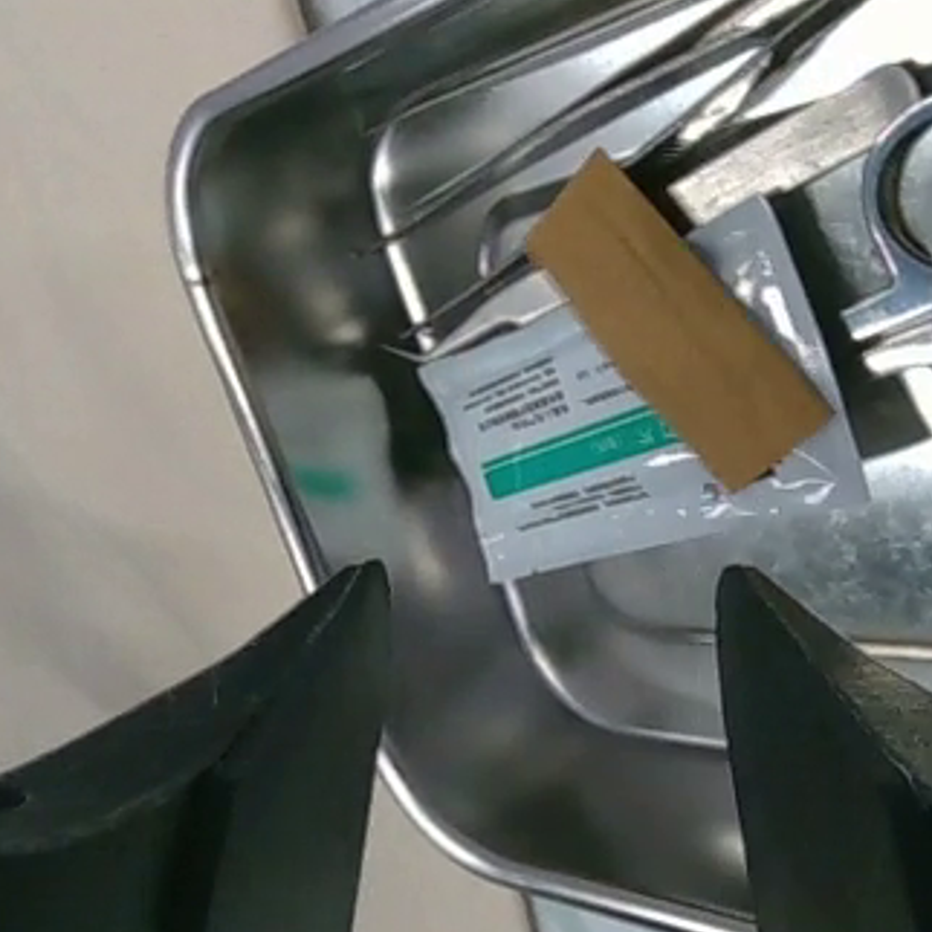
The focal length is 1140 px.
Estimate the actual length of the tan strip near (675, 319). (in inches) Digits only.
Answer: 2.3
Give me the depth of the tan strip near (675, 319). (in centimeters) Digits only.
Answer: 18.6
